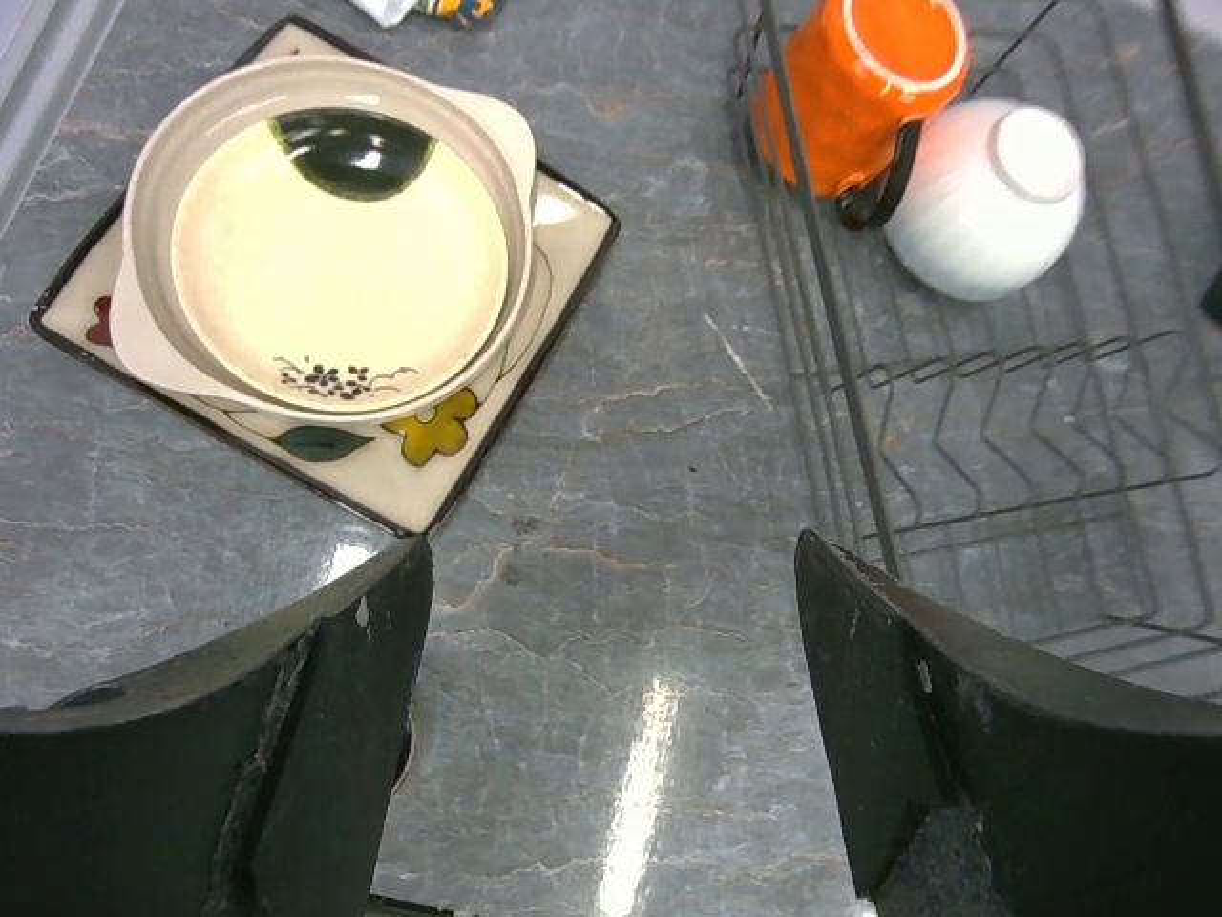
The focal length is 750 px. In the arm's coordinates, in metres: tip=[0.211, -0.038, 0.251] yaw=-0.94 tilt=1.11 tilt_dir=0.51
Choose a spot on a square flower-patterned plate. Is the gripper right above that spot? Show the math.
Square flower-patterned plate: pixel (401, 472)
Going straight down, the gripper lands at: (512, 596)
Offset right in the picture ≈ -0.057 m
Offset up in the picture ≈ 0.060 m
Picture right, in the arm's axes = (cos(yaw), sin(yaw)) = (cos(-0.94), sin(-0.94)) = (0.590, -0.808)
Picture up, in the arm's axes = (-sin(yaw), cos(yaw)) = (0.808, 0.590)
Move = offset right × picture right + offset up × picture up = -0.057 × (0.590, -0.808) + 0.060 × (0.808, 0.590) = (0.015, 0.081) m
Goal = tip + move = (0.211, -0.038) + (0.015, 0.081) = (0.226, 0.043) m
Length of the move = √(0.015² + 0.081²) = 0.082 m
Lined up (within 0.02 m)? 0.082 ≥ 0.02, so no
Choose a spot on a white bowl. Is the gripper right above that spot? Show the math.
White bowl: pixel (986, 218)
Going straight down, the gripper lands at: (512, 596)
Offset right in the picture ≈ 0.243 m
Offset up in the picture ≈ 0.199 m
Picture right, in the arm's axes = (cos(yaw), sin(yaw)) = (cos(-0.94), sin(-0.94)) = (0.590, -0.808)
Picture up, in the arm's axes = (-sin(yaw), cos(yaw)) = (0.808, 0.590)
Move = offset right × picture right + offset up × picture up = 0.243 × (0.590, -0.808) + 0.199 × (0.808, 0.590) = (0.304, -0.079) m
Goal = tip + move = (0.211, -0.038) + (0.304, -0.079) = (0.515, -0.117) m
Length of the move = √(0.304² + (-0.079)²) = 0.314 m
Lined up (within 0.02 m)? 0.314 ≥ 0.02, so no
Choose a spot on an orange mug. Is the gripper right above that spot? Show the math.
Orange mug: pixel (875, 65)
Going straight down, the gripper lands at: (512, 596)
Offset right in the picture ≈ 0.156 m
Offset up in the picture ≈ 0.245 m
Picture right, in the arm's axes = (cos(yaw), sin(yaw)) = (cos(-0.94), sin(-0.94)) = (0.590, -0.808)
Picture up, in the arm's axes = (-sin(yaw), cos(yaw)) = (0.808, 0.590)
Move = offset right × picture right + offset up × picture up = 0.156 × (0.590, -0.808) + 0.245 × (0.808, 0.590) = (0.290, 0.019) m
Goal = tip + move = (0.211, -0.038) + (0.290, 0.019) = (0.501, -0.019) m
Length of the move = √(0.290² + 0.019²) = 0.291 m
Lined up (within 0.02 m)? 0.291 ≥ 0.02, so no
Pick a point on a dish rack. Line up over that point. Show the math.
Dish rack: pixel (1016, 453)
Going straight down, the gripper lands at: (512, 596)
Offset right in the picture ≈ 0.312 m
Offset up in the picture ≈ 0.089 m
Picture right, in the arm's axes = (cos(yaw), sin(yaw)) = (cos(-0.94), sin(-0.94)) = (0.590, -0.808)
Picture up, in the arm's axes = (-sin(yaw), cos(yaw)) = (0.808, 0.590)
Move = offset right × picture right + offset up × picture up = 0.312 × (0.590, -0.808) + 0.089 × (0.808, 0.590) = (0.256, -0.200) m
Goal = tip + move = (0.211, -0.038) + (0.256, -0.200) = (0.467, -0.238) m
Length of the move = √(0.256² + (-0.200)²) = 0.325 m
Lined up already (within 0.02 m)? 0.325 ≥ 0.02, so no
